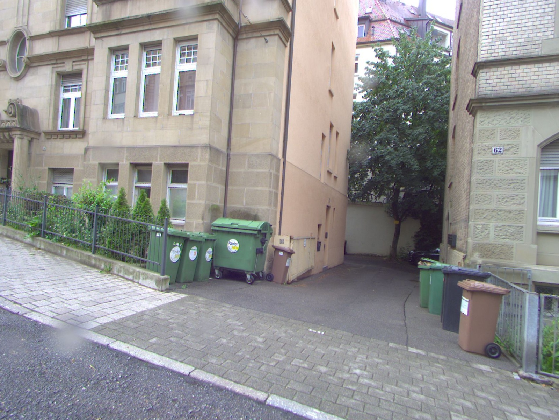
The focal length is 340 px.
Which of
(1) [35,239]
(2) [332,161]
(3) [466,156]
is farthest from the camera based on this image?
(2) [332,161]

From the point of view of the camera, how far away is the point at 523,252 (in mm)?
7049

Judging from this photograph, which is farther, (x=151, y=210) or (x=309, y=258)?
(x=309, y=258)

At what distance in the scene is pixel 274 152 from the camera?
9.24 meters

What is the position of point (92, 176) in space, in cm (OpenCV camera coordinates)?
(-526, -90, 963)

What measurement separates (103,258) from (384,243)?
22.9 m

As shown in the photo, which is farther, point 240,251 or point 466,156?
point 466,156

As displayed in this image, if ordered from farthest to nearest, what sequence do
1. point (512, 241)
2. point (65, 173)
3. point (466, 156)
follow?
1. point (65, 173)
2. point (466, 156)
3. point (512, 241)

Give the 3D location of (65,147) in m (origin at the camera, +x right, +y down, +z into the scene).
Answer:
(-7.20, -2.02, 11.51)

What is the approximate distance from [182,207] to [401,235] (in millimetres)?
20958

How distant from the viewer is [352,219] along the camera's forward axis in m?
27.5

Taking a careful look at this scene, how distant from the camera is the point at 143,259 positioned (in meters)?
6.27

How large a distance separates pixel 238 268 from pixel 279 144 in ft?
11.9

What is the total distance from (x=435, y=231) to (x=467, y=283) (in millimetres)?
22028

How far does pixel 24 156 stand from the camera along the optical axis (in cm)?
1151

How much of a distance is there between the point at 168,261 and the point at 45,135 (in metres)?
8.65

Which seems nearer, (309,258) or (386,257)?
(309,258)

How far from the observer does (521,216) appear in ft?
23.3

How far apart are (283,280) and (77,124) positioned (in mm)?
9345

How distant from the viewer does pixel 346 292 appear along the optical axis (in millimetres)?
9380

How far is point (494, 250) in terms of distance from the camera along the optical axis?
7.23 metres

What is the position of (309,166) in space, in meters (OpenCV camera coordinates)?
(1.10, -1.50, 12.62)

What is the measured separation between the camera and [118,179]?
33.0 feet
